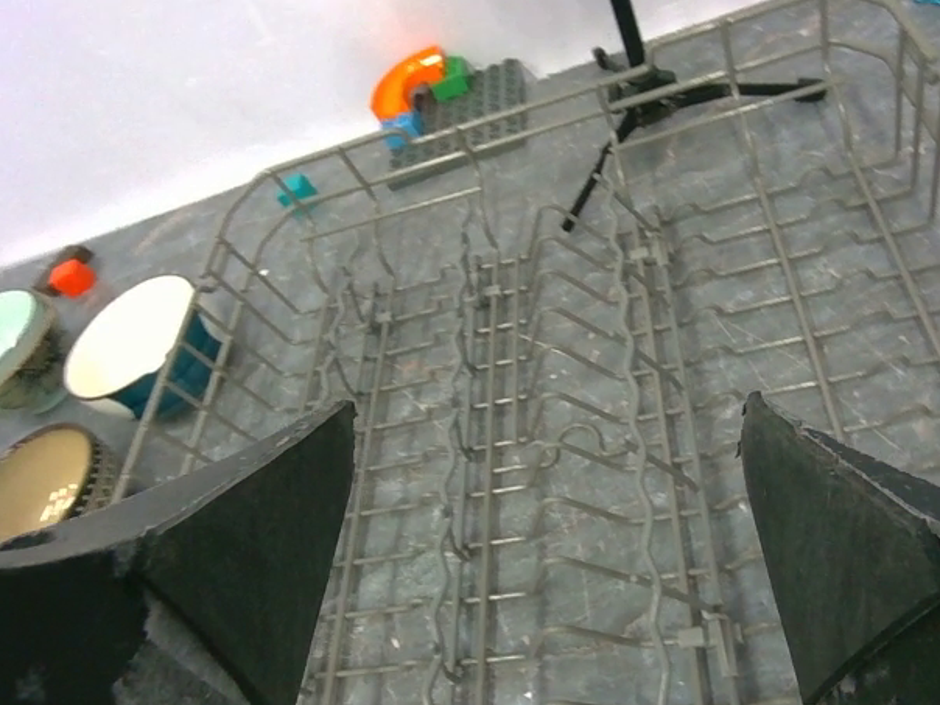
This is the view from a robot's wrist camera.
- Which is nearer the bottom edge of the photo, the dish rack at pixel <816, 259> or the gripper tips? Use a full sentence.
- The gripper tips are nearer the bottom of the photo than the dish rack at pixel <816, 259>.
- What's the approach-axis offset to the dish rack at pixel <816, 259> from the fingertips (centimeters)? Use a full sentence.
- Depth-wise, along the approach, the dish rack at pixel <816, 259> lies in front of the fingers by 20.4 cm.
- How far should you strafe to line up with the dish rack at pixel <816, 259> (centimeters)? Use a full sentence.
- The lateral shift required before the jaws line up with the dish rack at pixel <816, 259> is 15.6 cm to the right.
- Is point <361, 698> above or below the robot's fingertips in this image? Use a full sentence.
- Point <361, 698> appears below the robot's fingertips in the image.
